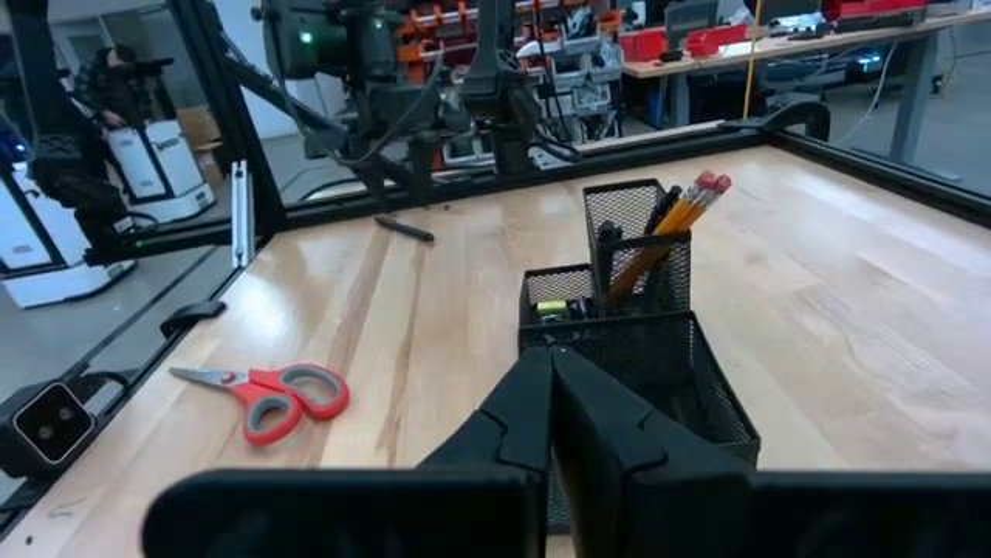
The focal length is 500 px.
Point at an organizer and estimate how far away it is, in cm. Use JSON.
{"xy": [621, 202], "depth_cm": 35.7}
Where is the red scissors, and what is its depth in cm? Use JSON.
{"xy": [264, 388], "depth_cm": 36.3}
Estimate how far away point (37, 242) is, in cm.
253.2
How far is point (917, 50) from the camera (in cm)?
220.5
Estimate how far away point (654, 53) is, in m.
2.228
